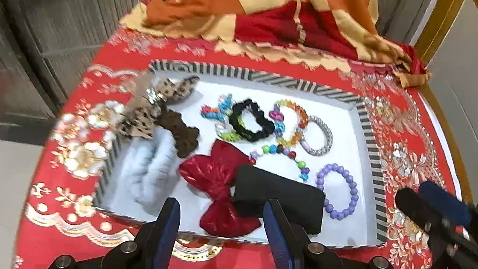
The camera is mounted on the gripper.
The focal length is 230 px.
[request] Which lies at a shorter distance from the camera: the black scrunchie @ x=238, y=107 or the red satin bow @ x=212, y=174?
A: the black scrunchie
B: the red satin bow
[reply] B
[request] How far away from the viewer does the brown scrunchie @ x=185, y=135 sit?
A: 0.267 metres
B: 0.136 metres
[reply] A
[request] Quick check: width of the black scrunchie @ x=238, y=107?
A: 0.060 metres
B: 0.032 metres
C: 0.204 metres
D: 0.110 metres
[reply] A
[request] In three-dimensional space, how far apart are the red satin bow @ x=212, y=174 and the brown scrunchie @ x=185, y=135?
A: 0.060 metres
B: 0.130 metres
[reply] A
